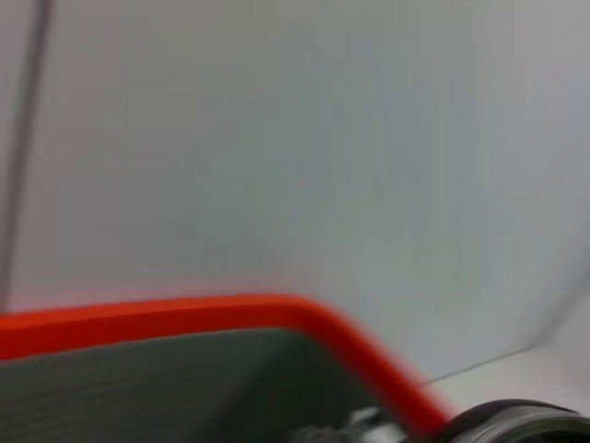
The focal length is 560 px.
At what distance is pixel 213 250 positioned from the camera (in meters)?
0.348

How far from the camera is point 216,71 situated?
0.279 metres

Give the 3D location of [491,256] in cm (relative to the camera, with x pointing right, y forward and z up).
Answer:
(22.5, 62.8, -3.5)

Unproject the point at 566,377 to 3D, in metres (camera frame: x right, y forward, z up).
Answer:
(0.406, 0.832, -0.225)

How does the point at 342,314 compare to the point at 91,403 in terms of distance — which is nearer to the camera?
the point at 91,403

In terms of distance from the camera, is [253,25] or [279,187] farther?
[279,187]

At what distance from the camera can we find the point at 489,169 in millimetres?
507

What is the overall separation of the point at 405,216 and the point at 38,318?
0.290 meters

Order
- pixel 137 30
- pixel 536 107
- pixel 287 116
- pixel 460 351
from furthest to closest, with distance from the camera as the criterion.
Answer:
pixel 460 351 > pixel 536 107 > pixel 287 116 > pixel 137 30

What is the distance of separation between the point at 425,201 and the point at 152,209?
0.253 metres

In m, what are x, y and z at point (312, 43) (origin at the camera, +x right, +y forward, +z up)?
(0.012, 0.306, 0.098)

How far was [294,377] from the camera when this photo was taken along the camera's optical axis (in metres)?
0.392

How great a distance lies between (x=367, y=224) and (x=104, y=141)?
23.1 cm

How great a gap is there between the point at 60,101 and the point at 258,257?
17.4 centimetres

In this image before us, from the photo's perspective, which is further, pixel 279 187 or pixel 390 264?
pixel 390 264

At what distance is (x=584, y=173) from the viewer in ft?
2.127

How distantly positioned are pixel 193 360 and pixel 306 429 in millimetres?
93

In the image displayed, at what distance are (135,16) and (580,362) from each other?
0.805m

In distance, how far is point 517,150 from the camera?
1.700 feet

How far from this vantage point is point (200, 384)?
39.0 cm

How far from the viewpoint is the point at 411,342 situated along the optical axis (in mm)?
631

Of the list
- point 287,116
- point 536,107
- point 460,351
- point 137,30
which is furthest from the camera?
point 460,351

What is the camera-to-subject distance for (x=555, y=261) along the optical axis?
0.771 m
